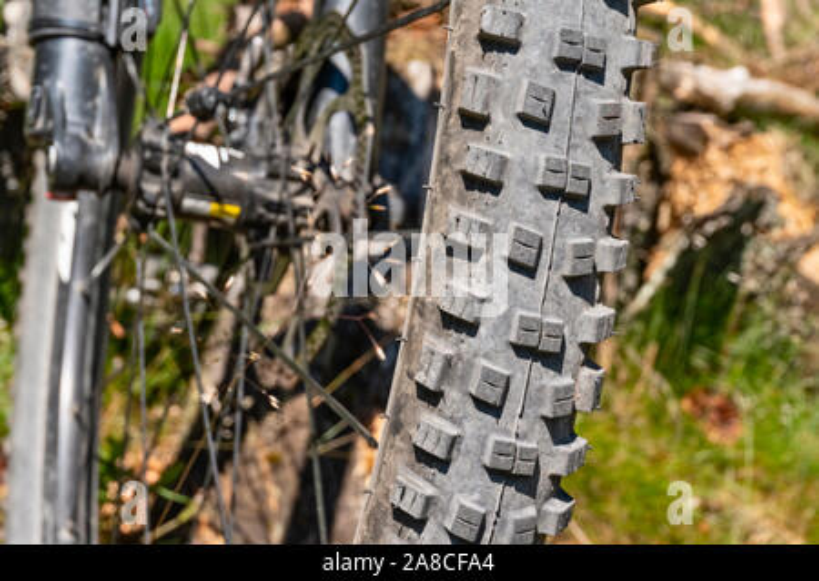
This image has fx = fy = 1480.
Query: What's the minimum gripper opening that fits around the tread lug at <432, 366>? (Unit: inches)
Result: About 0.4 inches.
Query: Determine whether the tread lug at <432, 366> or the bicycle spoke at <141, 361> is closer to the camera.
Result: The tread lug.
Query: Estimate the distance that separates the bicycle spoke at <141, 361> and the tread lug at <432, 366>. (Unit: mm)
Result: About 185 millimetres.
